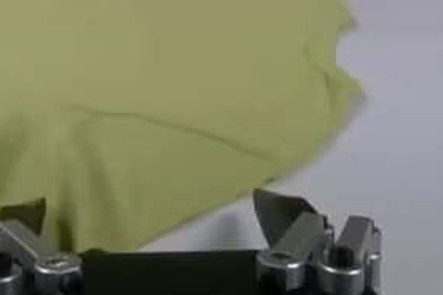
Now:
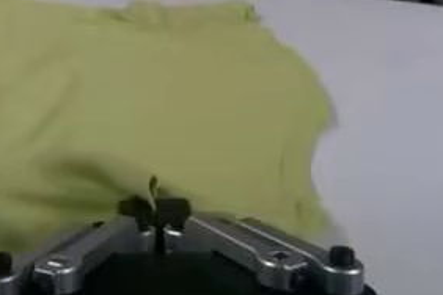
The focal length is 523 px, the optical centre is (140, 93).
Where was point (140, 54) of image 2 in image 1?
[138, 7]
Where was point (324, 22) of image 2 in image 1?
out of view
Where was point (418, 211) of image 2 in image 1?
out of view
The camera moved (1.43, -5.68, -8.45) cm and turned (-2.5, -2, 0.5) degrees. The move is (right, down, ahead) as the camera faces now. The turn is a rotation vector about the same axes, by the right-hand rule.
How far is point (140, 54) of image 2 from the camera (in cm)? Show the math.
Same point in image 1: (138, 7)
Lens distortion: small
Corrected for the turn = (138, 7) rotated by (2.5, 2, -0.5) degrees = (155, -17)
Parallax in y = -17 - 54 = -71 px
Pixels from centre = -17 - 93 = -110 px
Depth = (focal length * move down - pixels from centre * move ahead) / parallax = (523 * (-5.68) - (-110) * (-8.45)) / (-71) = (-2970.64 - 929.5) / (-71) = -3900.14 / (-71) = 54.9 cm
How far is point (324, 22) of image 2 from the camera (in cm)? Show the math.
Same point in image 1: out of view, so can't triangulate
Depth ≈ 62.5 cm
